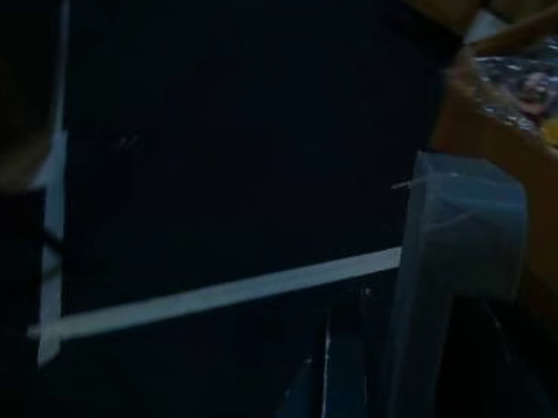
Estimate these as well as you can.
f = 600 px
The surface at (532,37) further away than the surface at (56,318)? (yes/no)
Answer: no
Which is at less depth: the surface at (100,317) or the surface at (41,189)?
Answer: surface at (100,317)
Along the viewing direction, how far away is the surface at (108,259)? In inches, please. Number only.
Answer: 36.8
